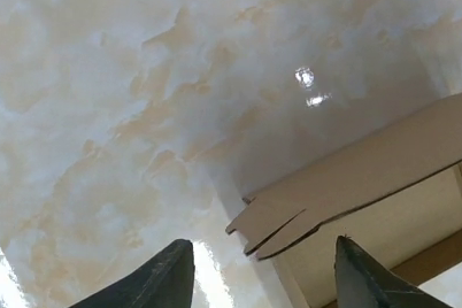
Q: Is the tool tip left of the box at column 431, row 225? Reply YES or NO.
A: YES
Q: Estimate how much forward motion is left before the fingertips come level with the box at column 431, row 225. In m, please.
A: Counting only the direction the gripper points, the box at column 431, row 225 is ahead of the jaw tips by 0.079 m.
